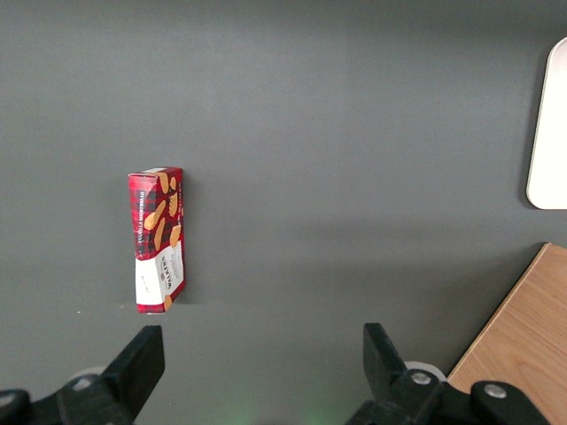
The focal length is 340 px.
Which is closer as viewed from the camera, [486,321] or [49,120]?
[49,120]

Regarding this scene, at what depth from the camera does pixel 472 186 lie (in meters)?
0.55

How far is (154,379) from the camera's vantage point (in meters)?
0.13

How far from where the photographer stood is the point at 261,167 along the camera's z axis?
0.53 meters

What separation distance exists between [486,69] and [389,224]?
27.0 cm

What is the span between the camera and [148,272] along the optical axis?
18.51 inches

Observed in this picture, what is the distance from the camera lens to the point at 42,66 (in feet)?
1.62

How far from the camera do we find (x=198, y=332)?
0.60m

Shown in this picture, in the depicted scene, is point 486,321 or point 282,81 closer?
point 282,81

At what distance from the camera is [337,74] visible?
50.3cm

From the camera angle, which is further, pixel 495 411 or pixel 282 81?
pixel 282 81

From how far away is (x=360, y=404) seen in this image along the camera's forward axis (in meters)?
0.70

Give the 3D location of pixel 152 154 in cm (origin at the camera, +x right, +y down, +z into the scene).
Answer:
(-20.3, -9.6, 52.4)

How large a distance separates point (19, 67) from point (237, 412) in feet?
2.20

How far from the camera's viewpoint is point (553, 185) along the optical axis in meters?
0.55

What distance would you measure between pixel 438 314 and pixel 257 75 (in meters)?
0.50

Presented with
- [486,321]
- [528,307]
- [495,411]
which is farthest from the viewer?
[486,321]

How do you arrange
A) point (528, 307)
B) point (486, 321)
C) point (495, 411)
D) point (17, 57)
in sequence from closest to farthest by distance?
1. point (495, 411)
2. point (17, 57)
3. point (528, 307)
4. point (486, 321)

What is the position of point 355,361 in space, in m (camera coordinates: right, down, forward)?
(0.134, 0.278, 0.659)

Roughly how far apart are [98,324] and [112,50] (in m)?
0.44

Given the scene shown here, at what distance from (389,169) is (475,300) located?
283 mm

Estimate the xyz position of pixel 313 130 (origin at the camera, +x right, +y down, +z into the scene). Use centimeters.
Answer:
(4.1, -13.2, 52.2)

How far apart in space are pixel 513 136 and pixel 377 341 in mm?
548
